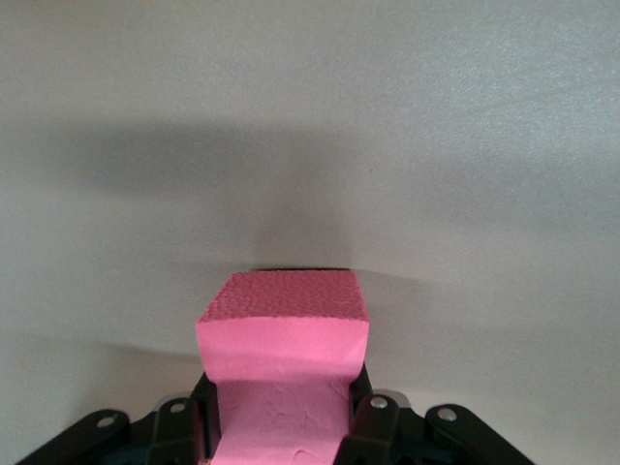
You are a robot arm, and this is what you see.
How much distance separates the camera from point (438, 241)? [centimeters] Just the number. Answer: 17.8
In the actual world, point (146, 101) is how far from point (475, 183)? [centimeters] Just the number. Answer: 15.7
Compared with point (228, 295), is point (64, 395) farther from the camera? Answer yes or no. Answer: Yes
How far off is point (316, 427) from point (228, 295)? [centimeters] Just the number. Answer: 5.7
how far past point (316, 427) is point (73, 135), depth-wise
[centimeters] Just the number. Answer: 5.5
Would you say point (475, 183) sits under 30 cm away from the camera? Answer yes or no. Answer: Yes
